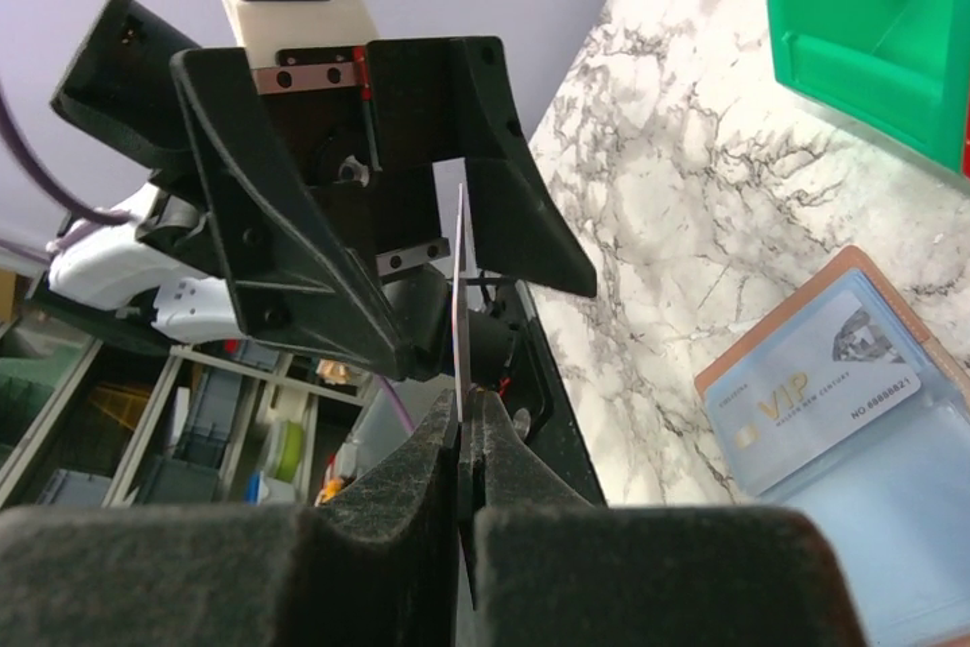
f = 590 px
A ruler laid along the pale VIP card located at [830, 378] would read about 8.0cm.
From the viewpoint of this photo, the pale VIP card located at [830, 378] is 24.4cm away.
